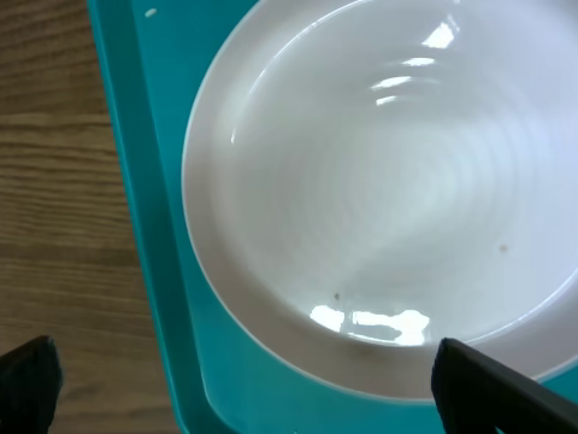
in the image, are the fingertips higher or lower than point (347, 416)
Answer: higher
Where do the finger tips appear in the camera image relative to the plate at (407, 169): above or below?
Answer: below
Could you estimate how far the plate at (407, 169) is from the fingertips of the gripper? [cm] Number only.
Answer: 11.7
